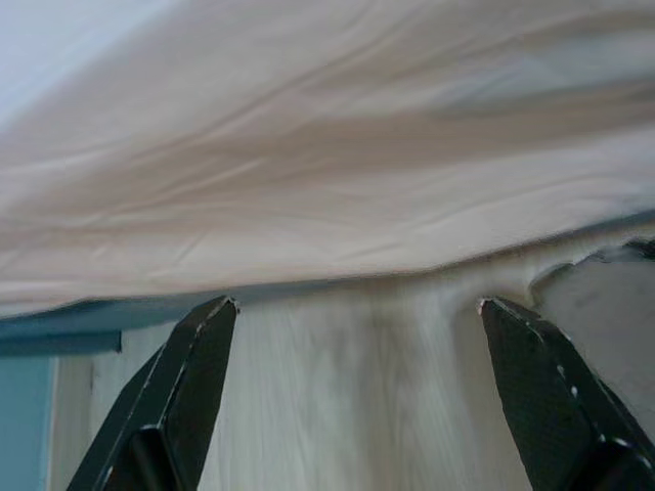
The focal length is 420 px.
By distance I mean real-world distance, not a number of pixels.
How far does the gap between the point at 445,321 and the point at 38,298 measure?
42.6cm

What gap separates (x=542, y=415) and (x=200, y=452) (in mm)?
67

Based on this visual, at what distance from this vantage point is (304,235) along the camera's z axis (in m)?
0.269

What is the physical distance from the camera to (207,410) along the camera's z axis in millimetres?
87

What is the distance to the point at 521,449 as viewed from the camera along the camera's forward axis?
0.287ft

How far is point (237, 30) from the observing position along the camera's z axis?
141mm

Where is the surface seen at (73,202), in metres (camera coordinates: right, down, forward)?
(-0.140, -0.023, 0.226)

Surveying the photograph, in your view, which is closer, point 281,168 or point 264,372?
point 281,168

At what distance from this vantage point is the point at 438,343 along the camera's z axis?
0.512 metres

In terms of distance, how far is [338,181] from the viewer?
0.234m

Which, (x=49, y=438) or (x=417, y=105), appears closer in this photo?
(x=417, y=105)

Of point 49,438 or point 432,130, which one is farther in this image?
point 49,438

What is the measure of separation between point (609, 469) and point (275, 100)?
151 millimetres

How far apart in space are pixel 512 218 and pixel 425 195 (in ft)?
0.215

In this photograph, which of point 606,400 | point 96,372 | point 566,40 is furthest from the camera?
point 96,372

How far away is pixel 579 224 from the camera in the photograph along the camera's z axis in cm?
27.9

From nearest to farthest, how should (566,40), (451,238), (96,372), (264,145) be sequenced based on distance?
(566,40) → (264,145) → (451,238) → (96,372)

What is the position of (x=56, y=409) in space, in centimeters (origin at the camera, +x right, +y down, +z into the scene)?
(-48.3, 29.2, 73.1)

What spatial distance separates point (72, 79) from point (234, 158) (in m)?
0.071

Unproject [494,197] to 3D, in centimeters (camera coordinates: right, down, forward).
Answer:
(10.0, -2.8, 25.3)

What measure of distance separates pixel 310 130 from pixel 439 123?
0.060 meters

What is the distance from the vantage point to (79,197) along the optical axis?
0.728 ft

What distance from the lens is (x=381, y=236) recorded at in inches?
10.72
